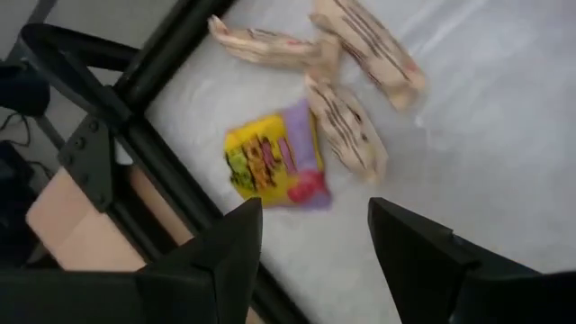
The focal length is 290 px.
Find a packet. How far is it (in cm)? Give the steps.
Position in the image: (273, 157)
Edge pixels: (265, 116), (283, 205)
Size in the image = sqrt((283 - 265)**2 + (205 - 116)**2) = 91 px
Real size ~ 5.7 cm
Depth = focal length * real size / size in the image = 290 * 5.7 / 91 = 18.2 cm
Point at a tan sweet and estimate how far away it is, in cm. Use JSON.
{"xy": [340, 16], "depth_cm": 15.8}
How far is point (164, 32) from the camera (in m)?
0.19
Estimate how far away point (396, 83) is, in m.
0.16
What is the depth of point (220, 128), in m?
0.21
